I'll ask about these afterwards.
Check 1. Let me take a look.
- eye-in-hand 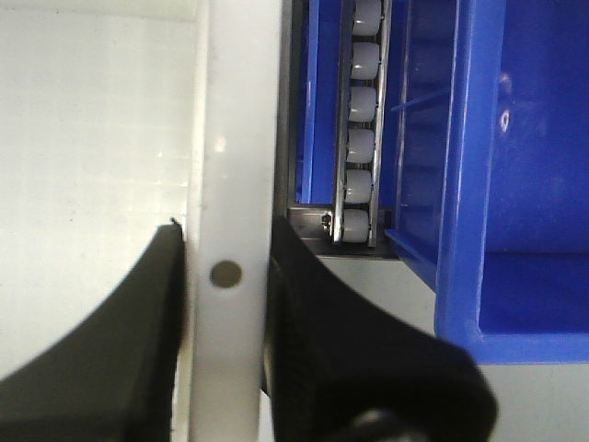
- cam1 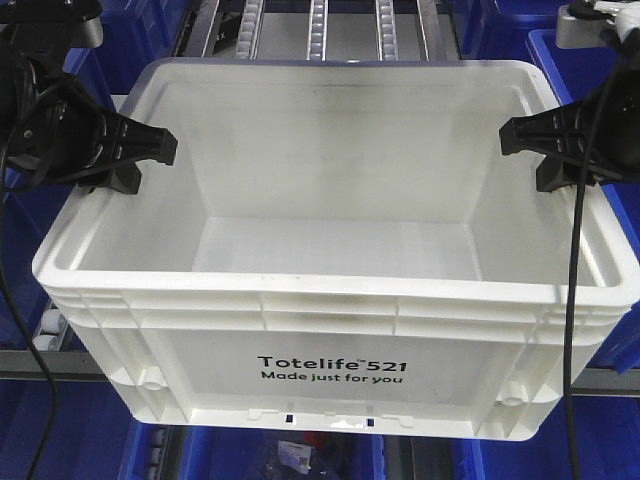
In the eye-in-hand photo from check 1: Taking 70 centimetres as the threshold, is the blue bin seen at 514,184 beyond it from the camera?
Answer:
No.
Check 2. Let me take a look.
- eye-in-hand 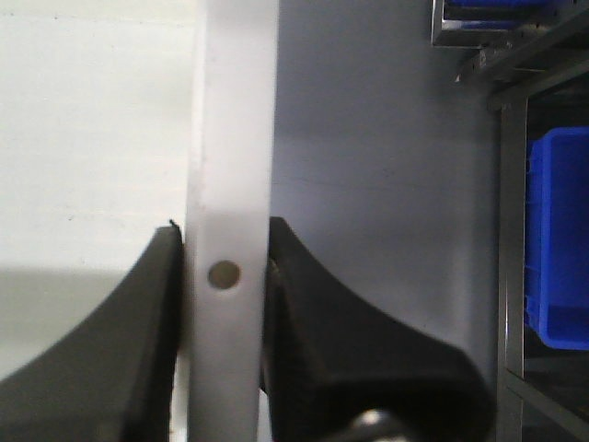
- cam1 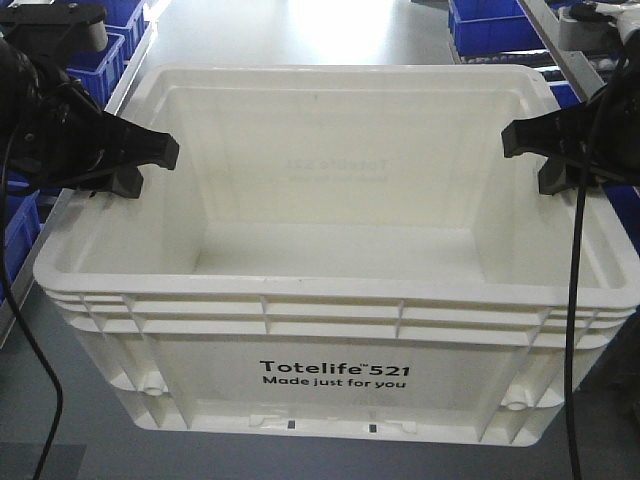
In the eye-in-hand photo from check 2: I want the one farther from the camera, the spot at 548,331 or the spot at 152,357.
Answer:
The spot at 548,331 is the more distant one.
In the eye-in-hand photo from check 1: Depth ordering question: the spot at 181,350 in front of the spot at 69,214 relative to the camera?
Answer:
Yes.
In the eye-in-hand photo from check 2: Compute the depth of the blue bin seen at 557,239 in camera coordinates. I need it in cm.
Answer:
The camera is 95.2 centimetres from the blue bin seen at 557,239.
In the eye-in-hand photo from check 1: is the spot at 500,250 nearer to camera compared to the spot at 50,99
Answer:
No.
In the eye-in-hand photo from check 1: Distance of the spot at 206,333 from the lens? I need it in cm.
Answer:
The depth is 9.6 centimetres.
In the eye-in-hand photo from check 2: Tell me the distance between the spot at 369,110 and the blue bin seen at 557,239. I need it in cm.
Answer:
Estimated: 47.4 centimetres.
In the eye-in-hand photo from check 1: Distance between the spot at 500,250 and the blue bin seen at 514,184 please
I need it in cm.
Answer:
The distance is about 5.9 centimetres.
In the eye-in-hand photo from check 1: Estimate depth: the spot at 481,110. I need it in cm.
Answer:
Around 18.8 centimetres.
